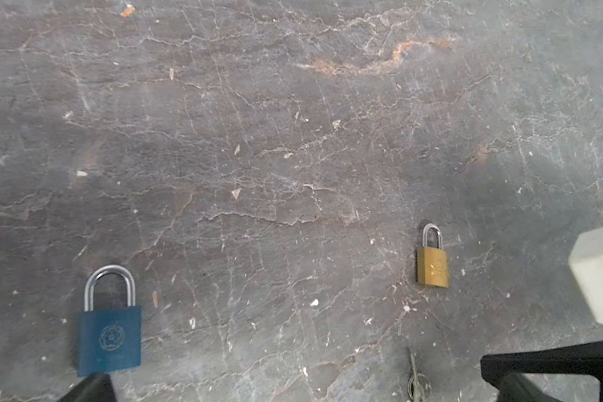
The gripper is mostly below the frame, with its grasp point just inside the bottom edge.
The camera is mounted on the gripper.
If the gripper were to line up with the gold padlock at [430, 256], would it shift left or right?
Right.

Suppose you drive the end effector forward by 200 mm. Would you still come up short of the silver shackle at [119, 270]?
Nope.

How far am I from the blue padlock at [107, 327], measured at the fingertips? In mm, please.
111 mm.

L/R offset to the silver shackle at [119, 270] from the tips? In mm, please.
85 mm to the left.

